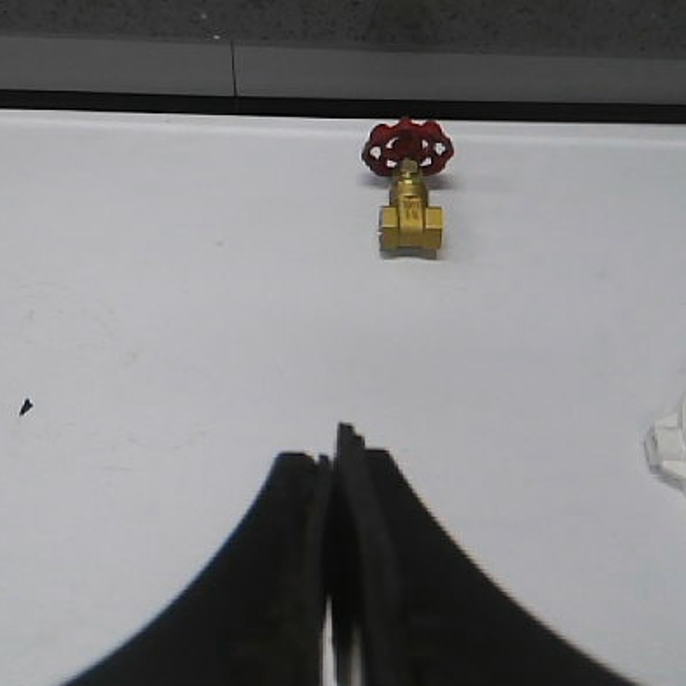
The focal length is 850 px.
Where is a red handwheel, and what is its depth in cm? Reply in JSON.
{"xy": [423, 144], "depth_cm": 49.2}
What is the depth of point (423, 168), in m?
0.502
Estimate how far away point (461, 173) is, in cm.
52.1
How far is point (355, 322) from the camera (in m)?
0.445
